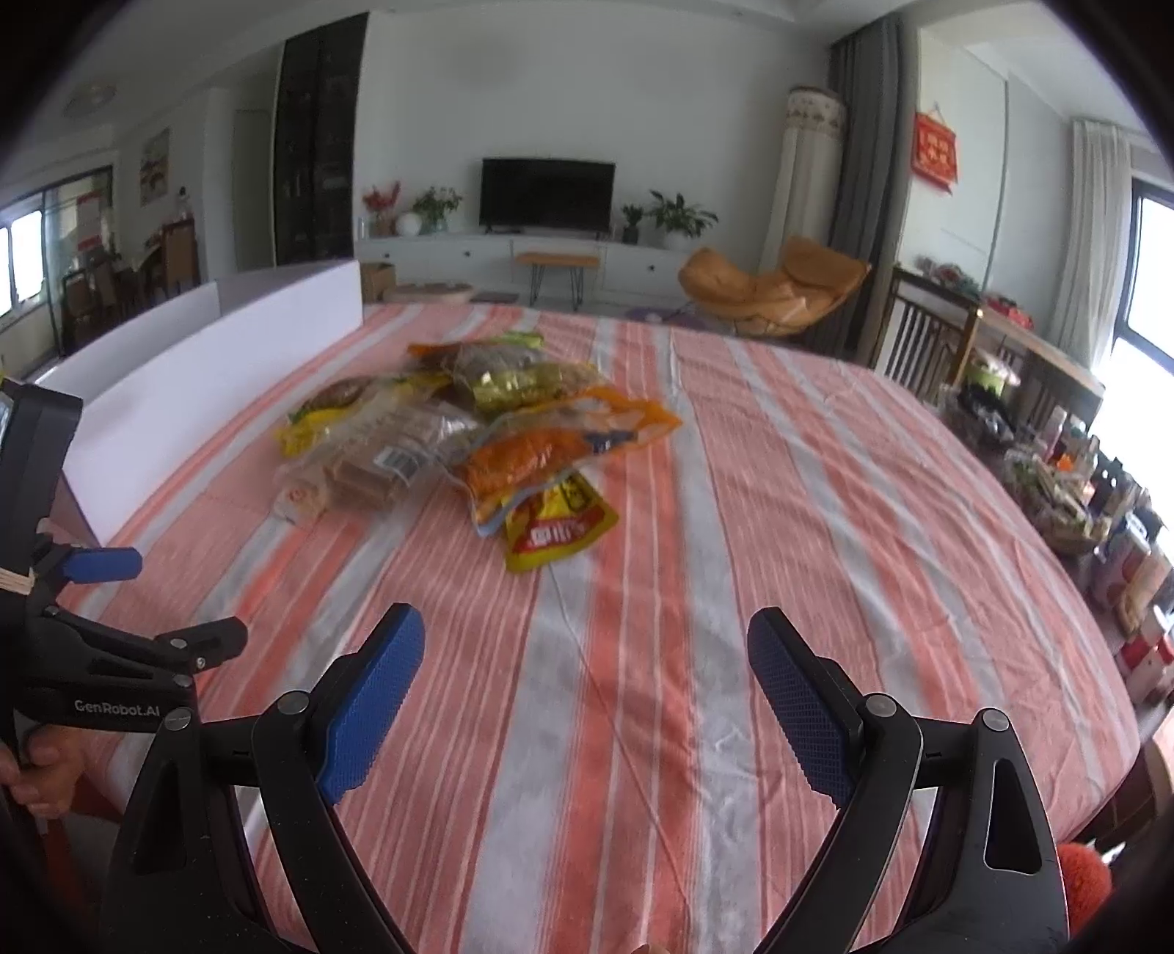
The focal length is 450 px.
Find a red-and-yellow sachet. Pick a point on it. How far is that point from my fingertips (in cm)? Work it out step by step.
Where the fingertips would meet: at (585, 609), depth ≈ 12.9 cm
Red-and-yellow sachet: at (558, 529), depth ≈ 24.4 cm
Ahead = object depth - fingertip depth = 24.4 - 12.9 = 11.5 cm
Right of the fingertips ≈ -1.3 cm
Down from the fingertips ≈ -1.3 cm
Distance = sqrt(ahead^2 + right^2 + down^2) = sqrt(11.5^2 + (-1.3)^2 + (-1.3)^2) = 11.6 cm
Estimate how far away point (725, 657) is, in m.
0.195
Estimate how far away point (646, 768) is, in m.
0.150
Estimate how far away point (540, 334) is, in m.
0.521
